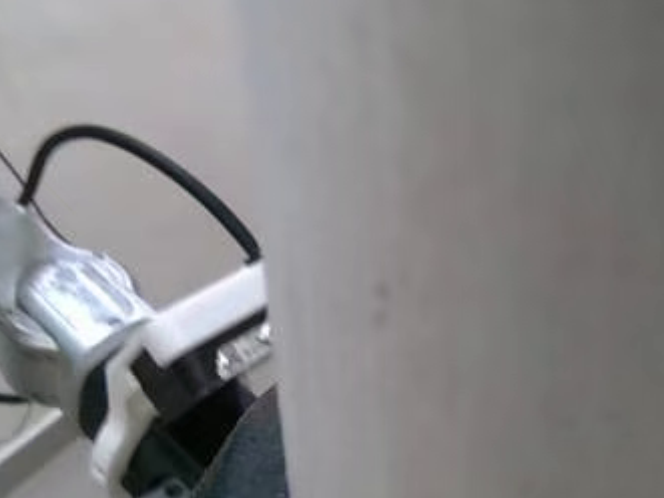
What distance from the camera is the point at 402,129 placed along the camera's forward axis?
0.154ft

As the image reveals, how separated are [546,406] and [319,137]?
2.2cm

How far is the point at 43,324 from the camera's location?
1.049 feet

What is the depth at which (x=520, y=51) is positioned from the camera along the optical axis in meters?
0.043

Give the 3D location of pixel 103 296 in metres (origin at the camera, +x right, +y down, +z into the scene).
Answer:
(-0.087, 0.019, 0.325)

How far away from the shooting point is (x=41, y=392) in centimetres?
32.6

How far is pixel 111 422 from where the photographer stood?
10.84 inches

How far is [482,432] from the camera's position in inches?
2.03

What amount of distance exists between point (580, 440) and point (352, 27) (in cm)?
2.9

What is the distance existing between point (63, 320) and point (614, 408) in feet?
0.962

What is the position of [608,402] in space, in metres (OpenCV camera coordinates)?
(0.017, 0.010, 0.048)

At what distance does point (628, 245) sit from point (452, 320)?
1.1 cm

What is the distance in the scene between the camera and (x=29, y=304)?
12.79 inches

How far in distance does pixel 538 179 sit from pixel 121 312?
0.290 m

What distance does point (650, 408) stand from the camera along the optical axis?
0.048 m

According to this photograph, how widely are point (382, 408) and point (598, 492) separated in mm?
15

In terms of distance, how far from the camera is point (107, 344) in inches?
11.96

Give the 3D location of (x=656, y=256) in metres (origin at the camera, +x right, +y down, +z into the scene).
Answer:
(0.019, 0.000, 0.045)
